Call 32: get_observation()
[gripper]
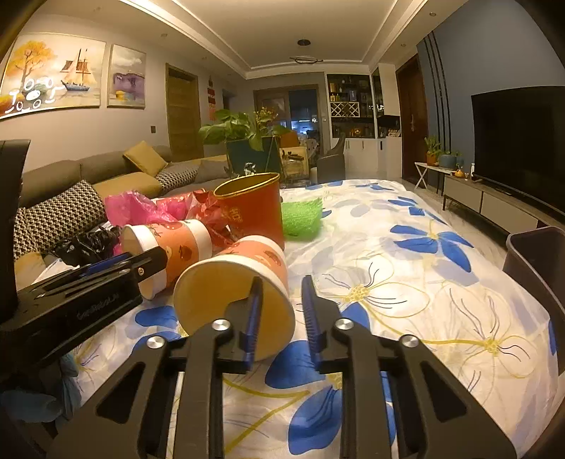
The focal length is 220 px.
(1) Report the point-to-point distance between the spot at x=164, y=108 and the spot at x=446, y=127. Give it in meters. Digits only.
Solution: 3.74
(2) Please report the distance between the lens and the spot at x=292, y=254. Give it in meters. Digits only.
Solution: 0.23
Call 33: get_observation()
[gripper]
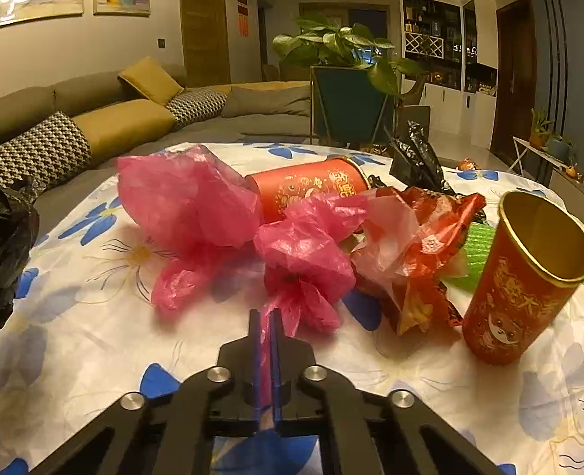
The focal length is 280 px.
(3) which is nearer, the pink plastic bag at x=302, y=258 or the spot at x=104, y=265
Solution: pink plastic bag at x=302, y=258
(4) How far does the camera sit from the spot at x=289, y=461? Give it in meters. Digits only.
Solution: 0.09
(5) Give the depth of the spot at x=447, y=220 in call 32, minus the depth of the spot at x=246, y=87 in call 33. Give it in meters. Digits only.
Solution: -0.37
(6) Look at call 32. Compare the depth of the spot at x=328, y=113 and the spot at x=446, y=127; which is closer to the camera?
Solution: spot at x=446, y=127
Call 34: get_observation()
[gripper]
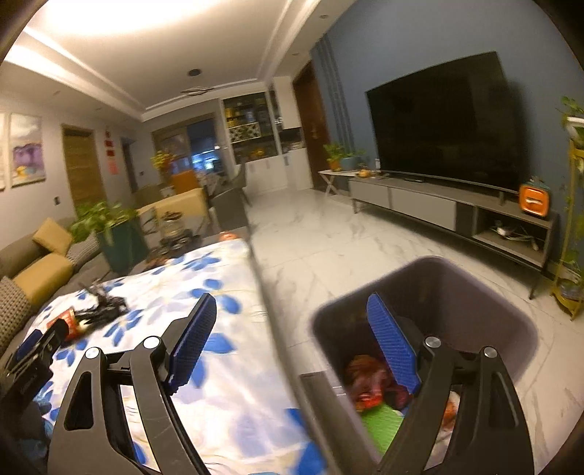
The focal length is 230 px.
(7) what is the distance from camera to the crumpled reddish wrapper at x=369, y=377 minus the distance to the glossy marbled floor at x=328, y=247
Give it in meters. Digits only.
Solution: -1.44
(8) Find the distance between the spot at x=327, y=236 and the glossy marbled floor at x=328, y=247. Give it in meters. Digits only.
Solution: 0.26
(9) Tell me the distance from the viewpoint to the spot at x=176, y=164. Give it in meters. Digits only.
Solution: 4.47
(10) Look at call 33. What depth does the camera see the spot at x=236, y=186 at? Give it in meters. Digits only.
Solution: 0.16
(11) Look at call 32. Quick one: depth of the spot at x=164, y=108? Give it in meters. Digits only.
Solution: 2.25
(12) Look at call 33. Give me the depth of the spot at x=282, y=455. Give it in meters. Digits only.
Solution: 0.09
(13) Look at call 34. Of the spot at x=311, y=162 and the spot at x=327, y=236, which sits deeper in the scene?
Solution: spot at x=311, y=162
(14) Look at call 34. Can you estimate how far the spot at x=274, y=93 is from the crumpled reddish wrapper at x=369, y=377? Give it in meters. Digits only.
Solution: 5.10
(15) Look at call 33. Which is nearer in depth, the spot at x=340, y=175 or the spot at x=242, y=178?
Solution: spot at x=242, y=178
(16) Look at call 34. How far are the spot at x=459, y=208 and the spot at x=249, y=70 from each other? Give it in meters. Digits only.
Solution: 4.32
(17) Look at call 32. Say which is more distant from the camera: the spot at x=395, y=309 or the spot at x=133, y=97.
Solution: spot at x=133, y=97
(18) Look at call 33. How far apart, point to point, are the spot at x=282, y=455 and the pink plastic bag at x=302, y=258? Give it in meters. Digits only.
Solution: 0.09
